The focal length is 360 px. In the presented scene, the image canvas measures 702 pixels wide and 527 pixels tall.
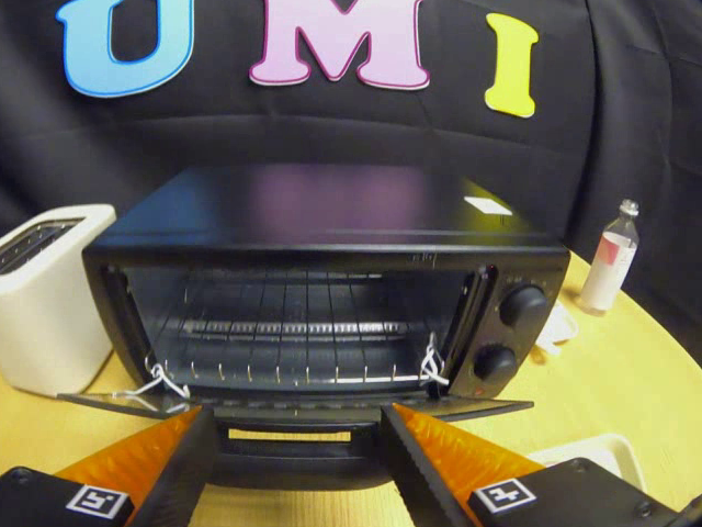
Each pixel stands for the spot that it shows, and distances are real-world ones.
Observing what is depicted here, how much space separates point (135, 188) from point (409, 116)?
0.581 meters

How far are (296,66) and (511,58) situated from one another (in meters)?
0.518

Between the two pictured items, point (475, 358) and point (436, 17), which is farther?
point (436, 17)

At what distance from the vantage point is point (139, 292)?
0.757 ft

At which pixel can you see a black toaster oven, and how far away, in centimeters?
(339,221), 23.8 centimeters

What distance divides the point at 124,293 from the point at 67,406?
20.4 cm

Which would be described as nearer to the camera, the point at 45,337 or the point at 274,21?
the point at 45,337

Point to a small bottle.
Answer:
(611, 259)

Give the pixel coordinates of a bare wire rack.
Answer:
[294,331]

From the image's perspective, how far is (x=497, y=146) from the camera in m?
0.764

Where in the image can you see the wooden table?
[635, 387]

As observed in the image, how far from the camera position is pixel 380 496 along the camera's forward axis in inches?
8.96

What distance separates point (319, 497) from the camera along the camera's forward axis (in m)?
0.225

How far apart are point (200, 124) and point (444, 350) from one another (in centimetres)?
60.2

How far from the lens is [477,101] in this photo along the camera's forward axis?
2.290 feet

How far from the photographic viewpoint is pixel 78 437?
8.93 inches

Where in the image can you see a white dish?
(596, 458)

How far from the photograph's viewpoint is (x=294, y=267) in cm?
19.9

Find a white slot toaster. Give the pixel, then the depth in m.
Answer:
[37,298], 0.212 m

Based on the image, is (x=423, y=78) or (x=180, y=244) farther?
(x=423, y=78)

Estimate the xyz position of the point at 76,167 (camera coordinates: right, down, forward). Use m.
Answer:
(-0.538, -0.228, 0.540)

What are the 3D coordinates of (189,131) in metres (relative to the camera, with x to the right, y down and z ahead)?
(-0.294, -0.290, 0.584)

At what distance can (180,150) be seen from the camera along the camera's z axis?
598mm
